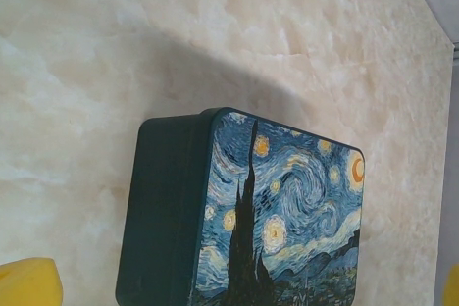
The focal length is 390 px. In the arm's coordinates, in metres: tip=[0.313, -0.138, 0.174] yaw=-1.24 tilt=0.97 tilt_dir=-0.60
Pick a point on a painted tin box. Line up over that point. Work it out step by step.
Painted tin box: at (239, 253)
Going straight down, the gripper lands at: (17, 216)
Error right in the image ~ 0.087 m
Error up in the image ~ -0.021 m
Image right, in the arm's axes = (cos(yaw), sin(yaw)) = (cos(-1.24), sin(-1.24)) = (0.325, -0.946)
Image up, in the arm's axes = (-sin(yaw), cos(yaw)) = (0.946, 0.325)
Move = error right * image right + error up * image up = 0.087 * (0.325, -0.946) + (-0.021) * (0.946, 0.325) = (0.008, -0.089) m
Goal = tip + move = (0.313, -0.138) + (0.008, -0.089) = (0.321, -0.227) m
Distance to move = sqrt(0.008**2 + (-0.089)**2) = 0.089 m
Lined up before moving (within 0.02 m)? 0.089 >= 0.02, so no
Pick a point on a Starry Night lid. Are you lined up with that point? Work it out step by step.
Starry Night lid: at (280, 224)
Going straight down, the gripper lands at: (17, 216)
Error right in the image ~ 0.124 m
Error up in the image ~ -0.009 m
Image right, in the arm's axes = (cos(yaw), sin(yaw)) = (cos(-1.24), sin(-1.24)) = (0.325, -0.946)
Image up, in the arm's axes = (-sin(yaw), cos(yaw)) = (0.946, 0.325)
Move = error right * image right + error up * image up = 0.124 * (0.325, -0.946) + (-0.009) * (0.946, 0.325) = (0.032, -0.120) m
Goal = tip + move = (0.313, -0.138) + (0.032, -0.120) = (0.345, -0.258) m
Distance to move = sqrt(0.032**2 + (-0.120)**2) = 0.124 m
Lined up (within 0.02 m)? 0.124 >= 0.02, so no
